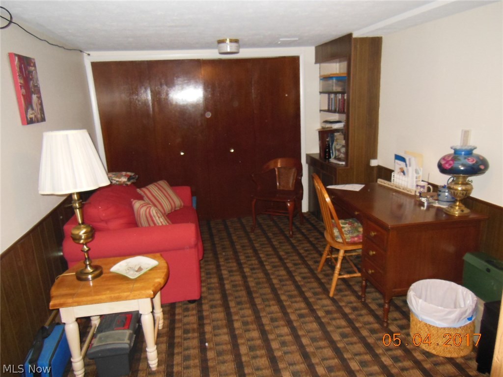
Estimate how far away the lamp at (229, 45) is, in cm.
375.1
